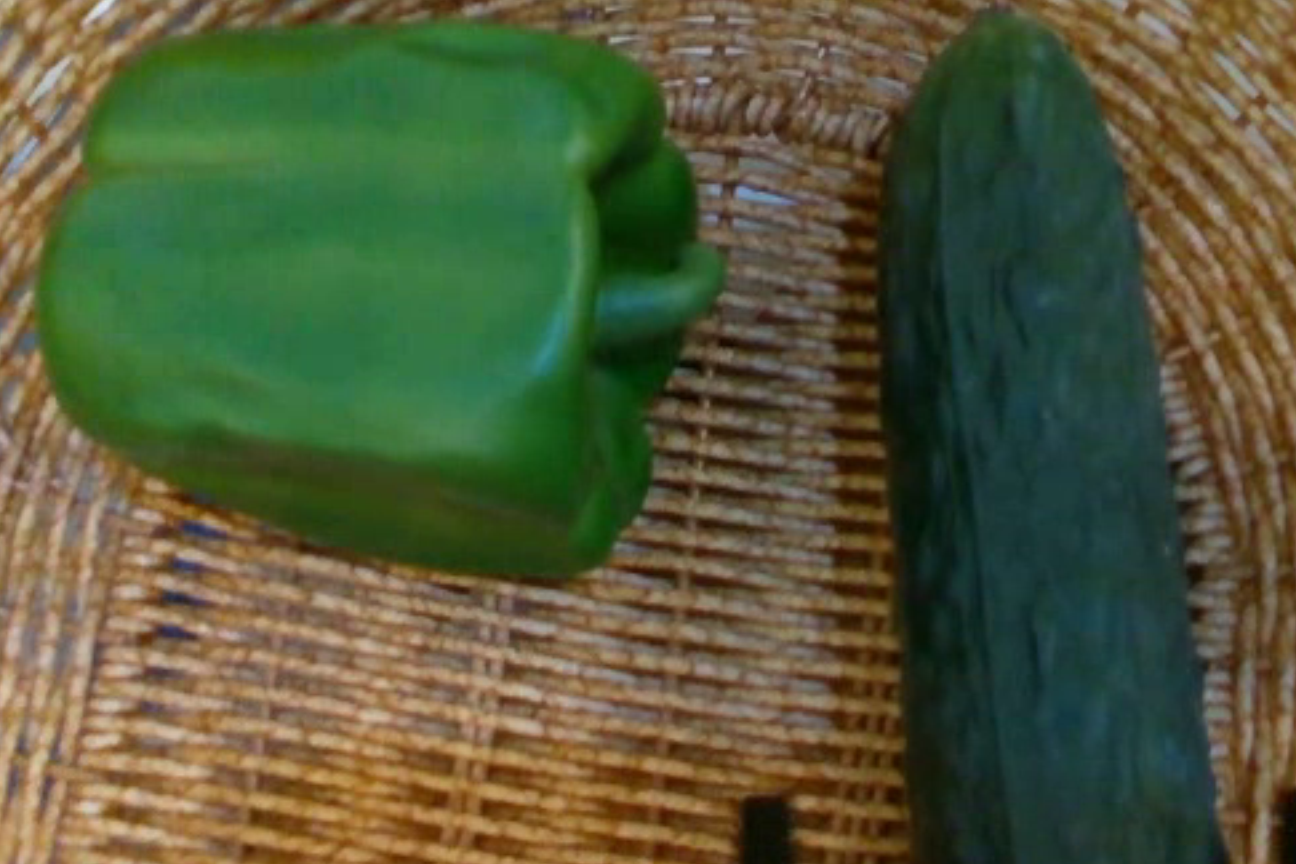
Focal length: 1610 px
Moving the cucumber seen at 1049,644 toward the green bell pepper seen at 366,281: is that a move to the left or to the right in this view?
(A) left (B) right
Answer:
A
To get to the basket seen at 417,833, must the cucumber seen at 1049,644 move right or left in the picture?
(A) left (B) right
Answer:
A
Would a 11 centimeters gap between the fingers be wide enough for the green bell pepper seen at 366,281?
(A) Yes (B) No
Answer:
A
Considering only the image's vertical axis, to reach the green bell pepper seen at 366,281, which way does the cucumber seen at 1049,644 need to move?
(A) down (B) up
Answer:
B
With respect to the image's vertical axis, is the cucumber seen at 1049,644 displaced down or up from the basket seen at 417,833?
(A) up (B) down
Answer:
A
